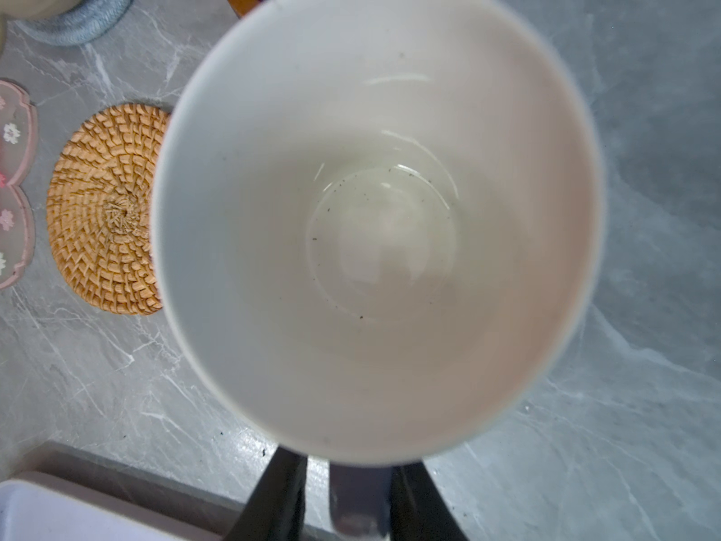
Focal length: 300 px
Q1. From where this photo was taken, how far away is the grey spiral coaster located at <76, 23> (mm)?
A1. around 160 mm

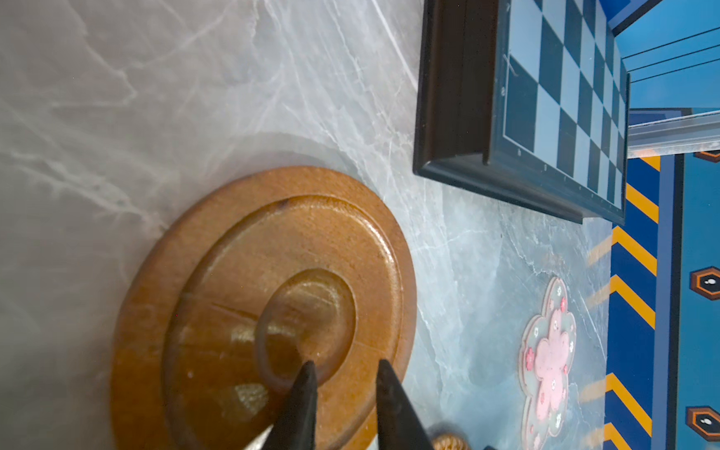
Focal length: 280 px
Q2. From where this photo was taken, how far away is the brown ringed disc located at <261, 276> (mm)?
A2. around 85 mm

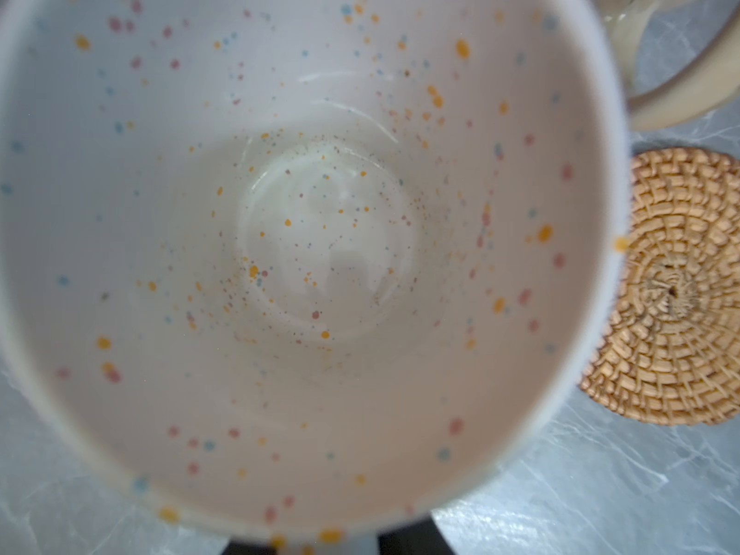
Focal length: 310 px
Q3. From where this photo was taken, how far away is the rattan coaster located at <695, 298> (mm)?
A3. around 143 mm

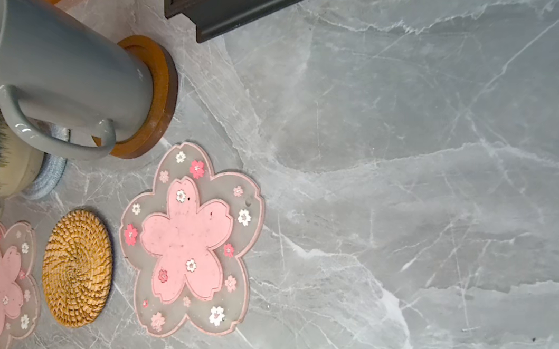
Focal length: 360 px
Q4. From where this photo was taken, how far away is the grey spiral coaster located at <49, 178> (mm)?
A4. around 407 mm

